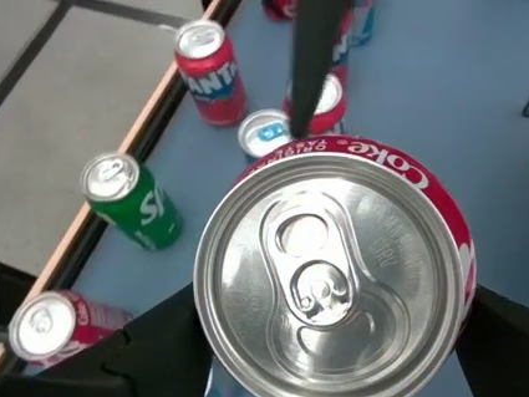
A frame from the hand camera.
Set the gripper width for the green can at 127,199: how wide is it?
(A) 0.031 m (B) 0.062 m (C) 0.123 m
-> (B) 0.062 m
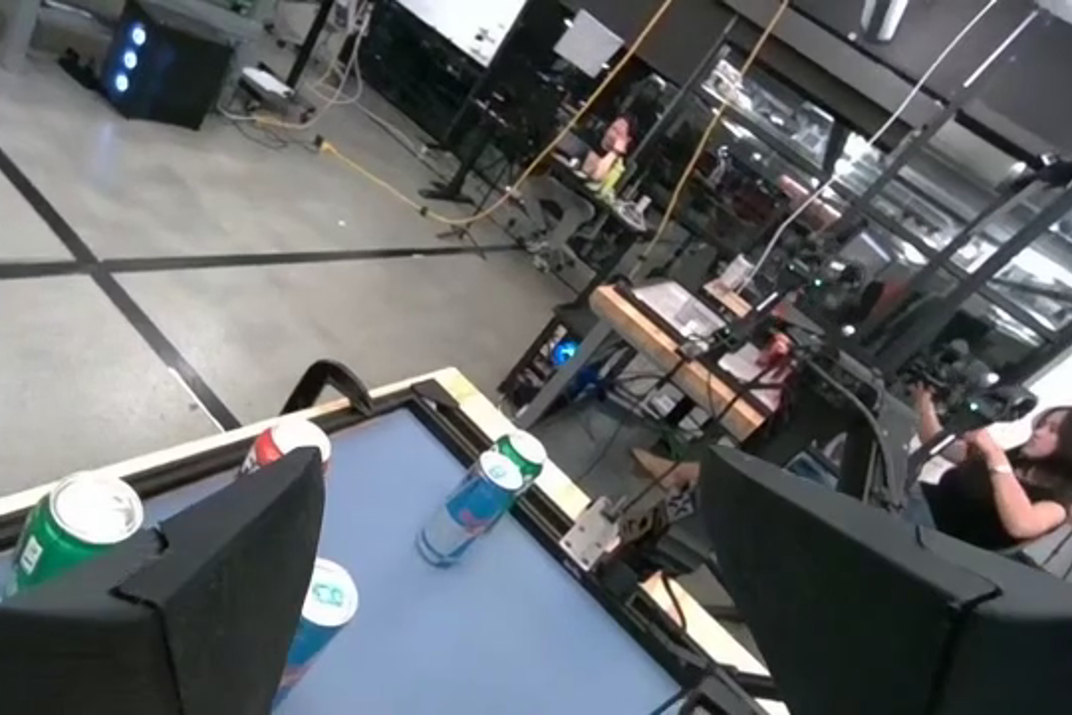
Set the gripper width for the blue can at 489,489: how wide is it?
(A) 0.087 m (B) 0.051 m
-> (B) 0.051 m
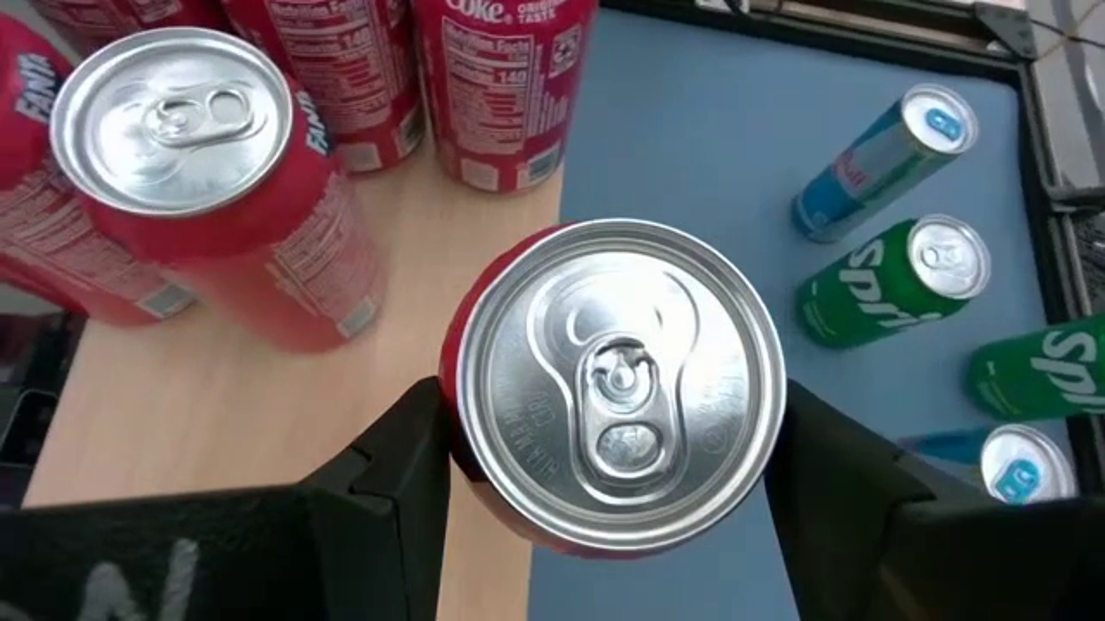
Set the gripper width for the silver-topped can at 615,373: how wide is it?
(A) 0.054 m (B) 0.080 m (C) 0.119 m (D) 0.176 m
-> (A) 0.054 m
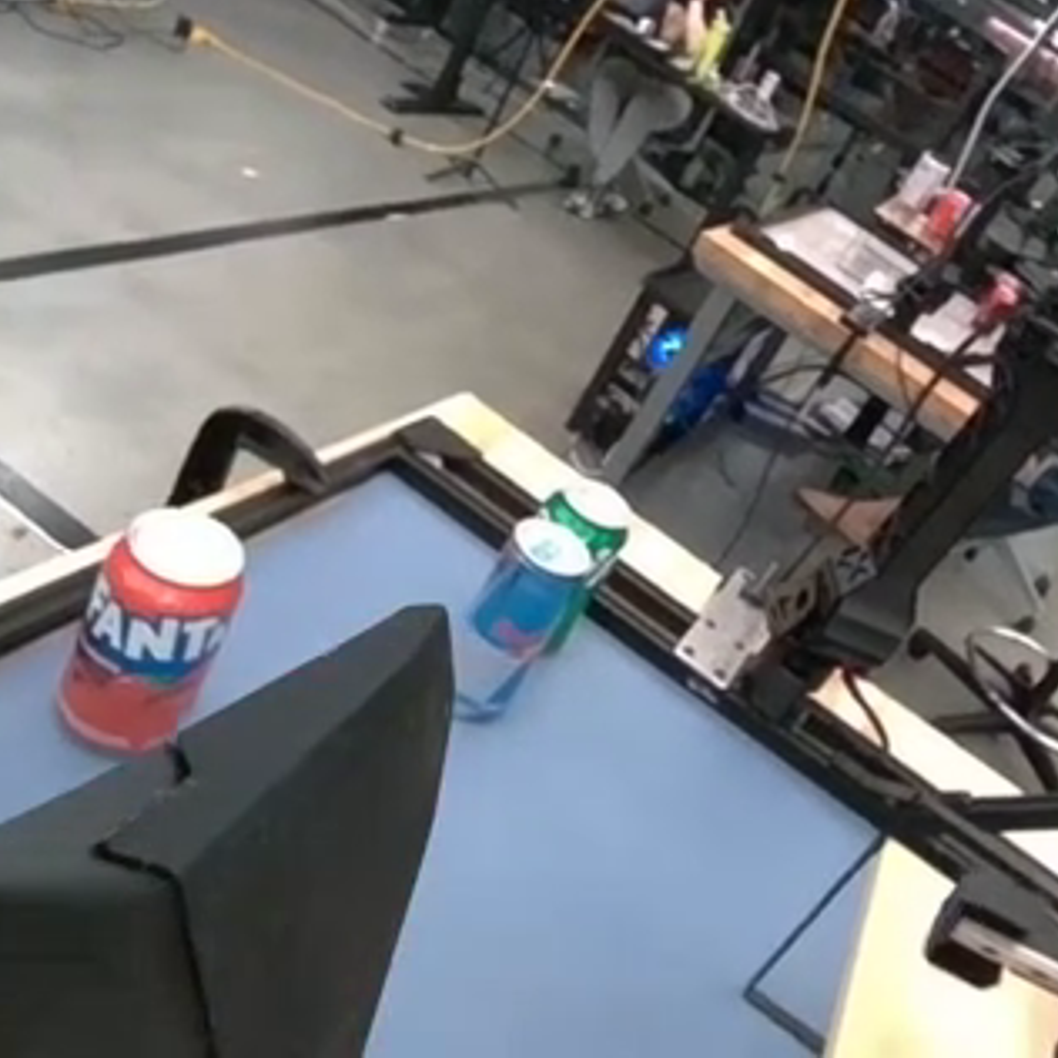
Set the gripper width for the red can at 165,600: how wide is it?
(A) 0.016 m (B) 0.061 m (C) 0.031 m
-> (B) 0.061 m
